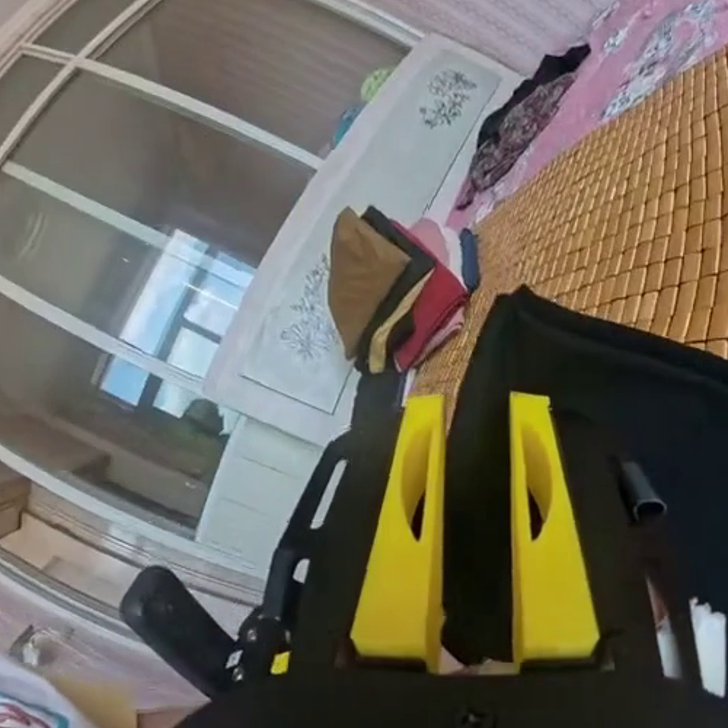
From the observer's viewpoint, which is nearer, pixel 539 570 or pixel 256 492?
pixel 539 570

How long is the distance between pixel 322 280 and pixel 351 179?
0.472m

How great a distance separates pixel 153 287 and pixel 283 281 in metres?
0.559

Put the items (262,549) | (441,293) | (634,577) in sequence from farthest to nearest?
(262,549), (441,293), (634,577)

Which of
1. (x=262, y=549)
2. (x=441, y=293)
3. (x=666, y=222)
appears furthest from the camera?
(x=262, y=549)

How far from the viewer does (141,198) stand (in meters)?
1.597

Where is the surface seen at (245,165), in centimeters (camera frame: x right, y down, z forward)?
(-55.1, -85.4, 168.4)

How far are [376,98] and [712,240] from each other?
183.9cm

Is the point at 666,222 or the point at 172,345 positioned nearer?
the point at 666,222

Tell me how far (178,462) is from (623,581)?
1.723m

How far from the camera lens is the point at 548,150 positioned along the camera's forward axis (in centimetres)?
97.1

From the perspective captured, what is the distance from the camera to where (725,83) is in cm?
36.3

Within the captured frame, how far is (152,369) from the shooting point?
1.553m

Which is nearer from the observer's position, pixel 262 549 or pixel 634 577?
pixel 634 577

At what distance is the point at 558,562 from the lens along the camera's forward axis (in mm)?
61

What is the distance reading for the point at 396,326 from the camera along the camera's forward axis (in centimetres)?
101.2

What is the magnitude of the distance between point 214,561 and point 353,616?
171.3 centimetres

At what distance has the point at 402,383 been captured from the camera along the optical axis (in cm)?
113.0

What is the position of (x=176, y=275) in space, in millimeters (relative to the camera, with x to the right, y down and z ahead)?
(-772, -355, 1606)

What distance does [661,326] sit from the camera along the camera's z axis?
35.3 cm

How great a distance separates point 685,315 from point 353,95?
6.776ft

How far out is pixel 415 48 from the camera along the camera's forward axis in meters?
1.816

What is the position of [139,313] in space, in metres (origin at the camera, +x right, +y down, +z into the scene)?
(-0.918, -0.206, 1.567)
